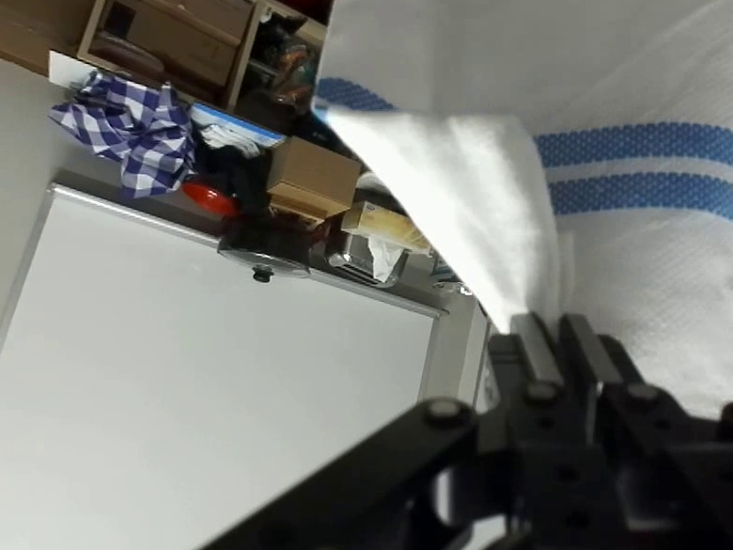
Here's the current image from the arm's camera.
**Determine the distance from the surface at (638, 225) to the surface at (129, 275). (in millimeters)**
About 1977 mm.

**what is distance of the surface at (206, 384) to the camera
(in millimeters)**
Around 2086 mm.

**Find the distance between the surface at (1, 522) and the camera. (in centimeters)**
Close to 186.2 cm.

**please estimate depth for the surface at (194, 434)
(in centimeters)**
The surface at (194, 434) sits about 206.1 cm away.

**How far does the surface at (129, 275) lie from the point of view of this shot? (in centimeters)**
It's 202.1 cm away.

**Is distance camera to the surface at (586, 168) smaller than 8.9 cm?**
no

